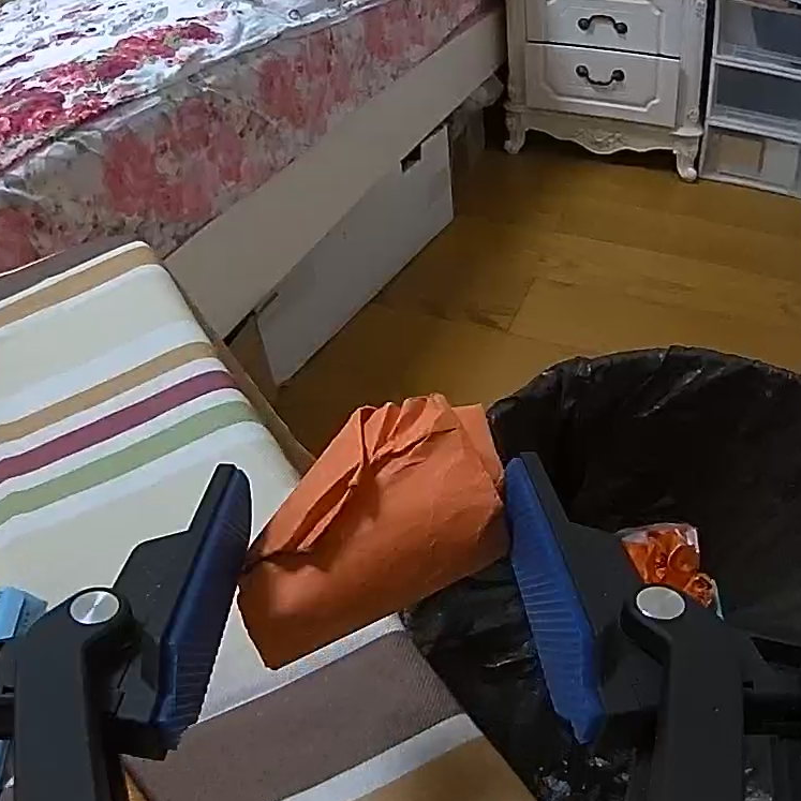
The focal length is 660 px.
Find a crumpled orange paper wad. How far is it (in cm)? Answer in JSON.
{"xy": [377, 540], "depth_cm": 10.6}
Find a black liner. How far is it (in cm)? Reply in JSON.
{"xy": [742, 455], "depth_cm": 33.1}
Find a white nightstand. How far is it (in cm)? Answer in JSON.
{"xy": [613, 56], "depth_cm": 149.1}
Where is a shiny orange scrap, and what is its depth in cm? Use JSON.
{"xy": [667, 551], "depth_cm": 32.5}
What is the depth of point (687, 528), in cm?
34.0
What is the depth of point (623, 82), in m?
1.51
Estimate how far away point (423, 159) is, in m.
1.36
